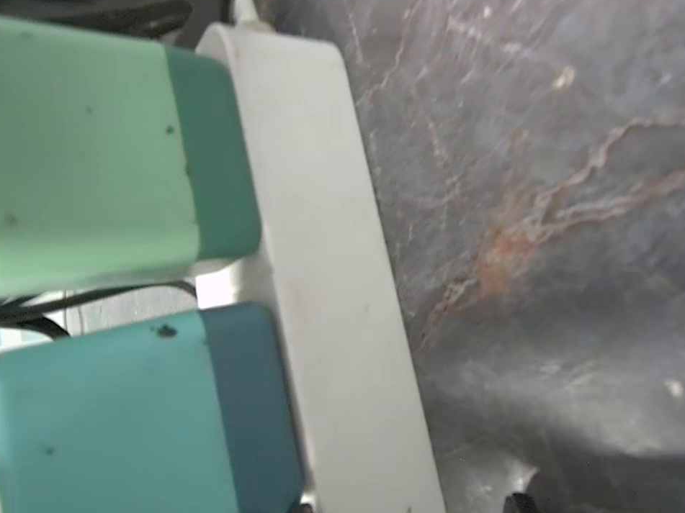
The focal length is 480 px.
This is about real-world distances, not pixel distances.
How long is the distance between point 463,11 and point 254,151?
0.163 feet

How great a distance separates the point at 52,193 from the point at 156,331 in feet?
0.084

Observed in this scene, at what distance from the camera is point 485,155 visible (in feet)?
0.306

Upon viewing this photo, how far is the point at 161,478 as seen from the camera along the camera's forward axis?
83mm

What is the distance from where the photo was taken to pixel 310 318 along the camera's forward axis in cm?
10.3

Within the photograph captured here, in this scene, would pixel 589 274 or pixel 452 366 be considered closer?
pixel 589 274

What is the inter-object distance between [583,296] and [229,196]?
0.224 feet

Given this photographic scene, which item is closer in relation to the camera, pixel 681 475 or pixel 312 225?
pixel 681 475

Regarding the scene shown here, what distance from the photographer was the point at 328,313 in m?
0.105

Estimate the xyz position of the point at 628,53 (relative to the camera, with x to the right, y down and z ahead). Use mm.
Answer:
(44, -29, 69)

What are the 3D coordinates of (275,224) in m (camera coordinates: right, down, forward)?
(-0.013, -0.006, 0.103)

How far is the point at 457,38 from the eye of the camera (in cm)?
9.7

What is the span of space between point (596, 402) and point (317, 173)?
73 millimetres

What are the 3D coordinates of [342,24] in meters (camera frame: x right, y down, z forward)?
(0.001, -0.056, 0.128)

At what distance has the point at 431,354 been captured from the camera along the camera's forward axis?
0.111 m

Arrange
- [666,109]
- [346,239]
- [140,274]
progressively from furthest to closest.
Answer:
[346,239] → [140,274] → [666,109]

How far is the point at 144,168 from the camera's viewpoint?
0.298 feet

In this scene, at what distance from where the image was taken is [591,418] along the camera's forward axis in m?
0.079

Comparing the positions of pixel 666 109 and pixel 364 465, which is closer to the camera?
pixel 666 109

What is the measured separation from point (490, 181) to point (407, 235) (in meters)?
0.027

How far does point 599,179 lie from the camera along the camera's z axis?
0.074m

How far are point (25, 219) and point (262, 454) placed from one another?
52 millimetres

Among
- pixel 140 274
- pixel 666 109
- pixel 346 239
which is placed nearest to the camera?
pixel 666 109
